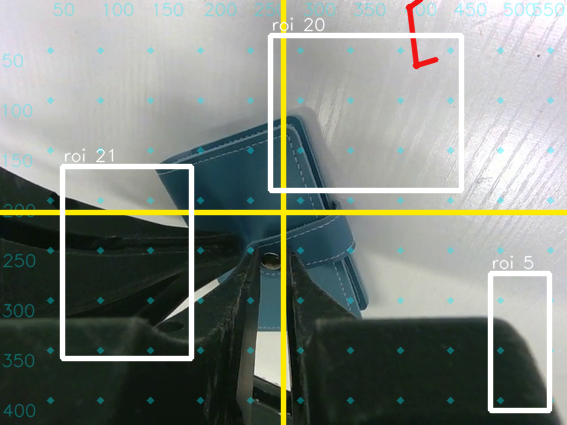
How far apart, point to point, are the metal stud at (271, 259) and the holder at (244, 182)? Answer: ~0.038 m.
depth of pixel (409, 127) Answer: ~0.133 m.
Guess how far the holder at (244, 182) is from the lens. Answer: ~0.151 m.
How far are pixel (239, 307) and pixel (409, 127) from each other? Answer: ~0.093 m.
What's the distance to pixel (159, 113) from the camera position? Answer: ~0.167 m.
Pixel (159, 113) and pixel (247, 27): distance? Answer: ~0.061 m.
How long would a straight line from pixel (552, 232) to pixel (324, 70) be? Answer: ~0.109 m.
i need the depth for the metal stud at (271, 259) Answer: ~0.161 m.
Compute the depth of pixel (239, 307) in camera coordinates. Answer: ~0.090 m.
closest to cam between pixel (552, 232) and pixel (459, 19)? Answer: Pixel (459, 19).
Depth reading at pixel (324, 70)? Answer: ~0.133 m.
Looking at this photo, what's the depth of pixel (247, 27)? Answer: ~0.134 m.
